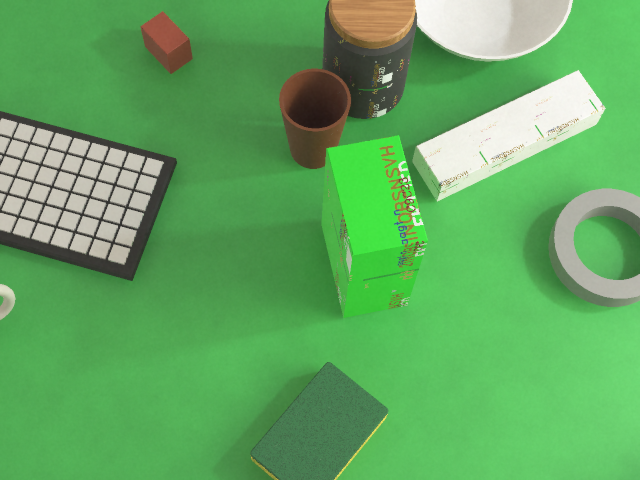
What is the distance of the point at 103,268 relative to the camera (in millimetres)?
974

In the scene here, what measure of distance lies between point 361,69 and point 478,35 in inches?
7.49

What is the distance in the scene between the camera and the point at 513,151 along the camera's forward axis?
100.6 centimetres

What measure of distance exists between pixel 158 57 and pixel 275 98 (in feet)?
0.418

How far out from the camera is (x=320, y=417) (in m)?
0.912

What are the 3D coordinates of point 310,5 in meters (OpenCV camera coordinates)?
(-0.010, -0.249, 1.106)

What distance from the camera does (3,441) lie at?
0.923 m

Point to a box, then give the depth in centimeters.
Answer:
(371, 225), 83.4 centimeters

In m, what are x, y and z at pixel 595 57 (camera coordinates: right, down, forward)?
(0.289, -0.191, 1.090)

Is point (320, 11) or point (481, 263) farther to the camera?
point (320, 11)

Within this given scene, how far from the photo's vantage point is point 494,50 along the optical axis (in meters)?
1.080

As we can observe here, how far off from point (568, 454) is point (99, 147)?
0.528 m

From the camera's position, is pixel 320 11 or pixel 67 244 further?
pixel 320 11

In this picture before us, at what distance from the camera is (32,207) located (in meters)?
0.991

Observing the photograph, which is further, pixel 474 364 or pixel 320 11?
pixel 320 11

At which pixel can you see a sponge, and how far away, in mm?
[320,429], 908 mm

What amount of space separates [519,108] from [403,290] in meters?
0.231

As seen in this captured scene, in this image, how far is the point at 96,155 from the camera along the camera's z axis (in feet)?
3.325

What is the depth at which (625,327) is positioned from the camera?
97.8cm
